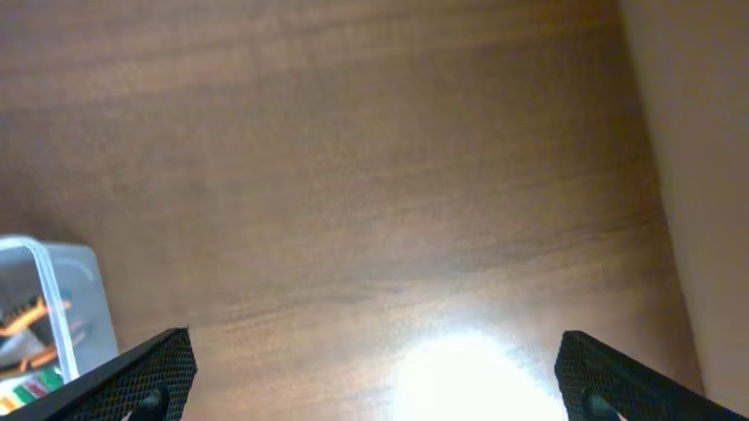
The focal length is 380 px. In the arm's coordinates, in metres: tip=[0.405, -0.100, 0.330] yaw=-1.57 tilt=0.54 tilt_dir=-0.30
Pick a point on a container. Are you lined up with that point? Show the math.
Container: at (48, 269)
Where the gripper would land: (319, 265)
Gap right in the image ≈ -0.217 m
Gap up in the image ≈ 0.002 m
Image right, in the arm's axes = (cos(yaw), sin(yaw)) = (cos(-1.57), sin(-1.57)) = (0.001, -1.000)
Image up, in the arm's axes = (-sin(yaw), cos(yaw)) = (1.000, 0.001)
Move = gap right × image right + gap up × image up = -0.217 × (0.001, -1.000) + 0.002 × (1.000, 0.001) = (0.002, 0.217) m
Target = tip + move = (0.405, -0.100) + (0.002, 0.217) = (0.407, 0.117) m
Length of the move = √(0.002² + 0.217²) = 0.217 m
Lined up (within 0.02 m)? 0.217 ≥ 0.02, so no
